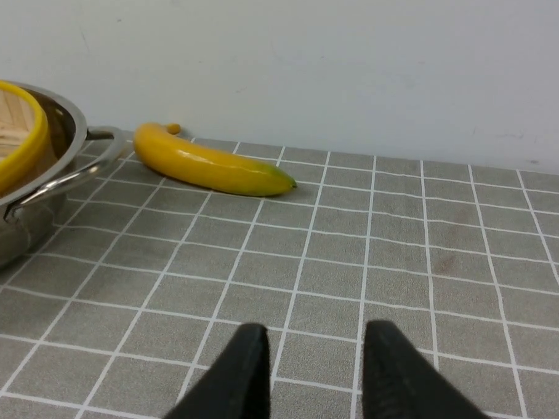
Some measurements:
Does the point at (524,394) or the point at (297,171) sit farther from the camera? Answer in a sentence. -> The farther one is the point at (297,171).
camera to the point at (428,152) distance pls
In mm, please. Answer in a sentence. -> I'd say 558 millimetres.
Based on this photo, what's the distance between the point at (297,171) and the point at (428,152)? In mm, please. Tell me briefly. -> Roughly 138 millimetres.
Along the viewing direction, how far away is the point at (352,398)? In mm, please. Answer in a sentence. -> The camera is 300 millimetres from the point at (352,398).
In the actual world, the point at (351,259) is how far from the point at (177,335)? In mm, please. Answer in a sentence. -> I'd say 136 millimetres.
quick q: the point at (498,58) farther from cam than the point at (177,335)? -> Yes.
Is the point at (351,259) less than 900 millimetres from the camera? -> Yes.
